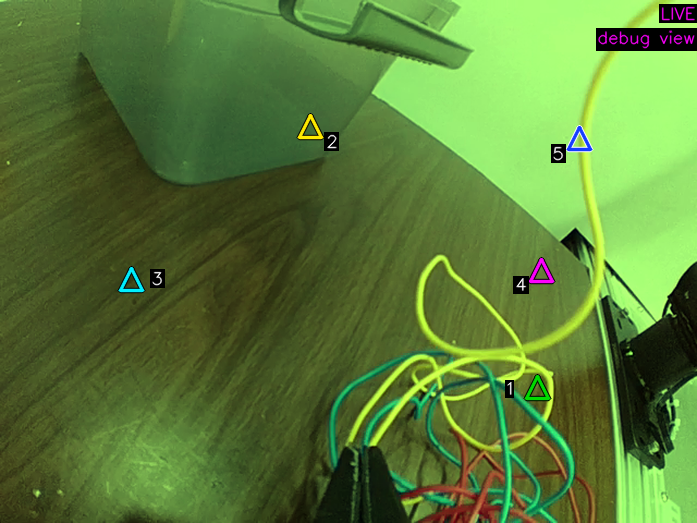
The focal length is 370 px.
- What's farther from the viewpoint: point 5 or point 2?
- point 5
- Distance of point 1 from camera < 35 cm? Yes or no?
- yes
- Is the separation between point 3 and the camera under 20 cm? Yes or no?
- yes
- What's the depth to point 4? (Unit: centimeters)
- about 31.0 cm
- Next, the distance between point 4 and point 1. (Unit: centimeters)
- about 14.2 cm
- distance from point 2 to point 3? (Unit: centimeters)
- about 12.7 cm
